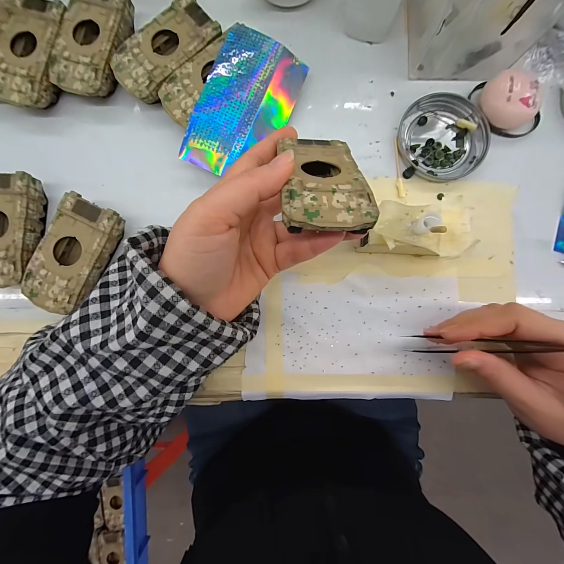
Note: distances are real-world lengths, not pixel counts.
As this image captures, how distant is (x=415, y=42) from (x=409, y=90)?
4.8cm

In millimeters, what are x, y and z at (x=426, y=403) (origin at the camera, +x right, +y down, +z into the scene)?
(565, 477, 991)

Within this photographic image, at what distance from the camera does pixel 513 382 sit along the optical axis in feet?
0.539

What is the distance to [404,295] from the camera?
8.94 inches

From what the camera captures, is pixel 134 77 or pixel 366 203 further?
pixel 134 77

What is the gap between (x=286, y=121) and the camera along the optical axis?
0.770 feet

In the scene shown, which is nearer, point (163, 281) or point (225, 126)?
point (163, 281)

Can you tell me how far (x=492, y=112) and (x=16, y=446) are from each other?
17.16 inches

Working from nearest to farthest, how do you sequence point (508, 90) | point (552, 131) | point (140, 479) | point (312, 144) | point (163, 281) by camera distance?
point (163, 281) → point (312, 144) → point (508, 90) → point (552, 131) → point (140, 479)

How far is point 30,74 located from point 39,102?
22 mm

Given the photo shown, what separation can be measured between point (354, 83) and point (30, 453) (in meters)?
0.385

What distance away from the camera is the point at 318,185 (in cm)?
13.7

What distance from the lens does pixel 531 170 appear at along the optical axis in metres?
0.234

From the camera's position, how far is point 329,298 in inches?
9.00

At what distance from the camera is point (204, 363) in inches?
5.70

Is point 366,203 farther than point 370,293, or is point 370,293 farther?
point 370,293

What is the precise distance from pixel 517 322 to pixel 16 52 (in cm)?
45.4

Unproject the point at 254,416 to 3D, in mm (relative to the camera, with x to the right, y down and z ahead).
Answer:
(-44, 211, 397)

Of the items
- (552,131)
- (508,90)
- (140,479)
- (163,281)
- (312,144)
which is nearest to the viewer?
(163,281)

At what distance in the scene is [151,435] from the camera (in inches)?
8.15

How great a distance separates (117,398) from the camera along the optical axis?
0.138m

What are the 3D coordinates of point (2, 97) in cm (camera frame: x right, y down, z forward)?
(-25.0, -16.5, 22.6)
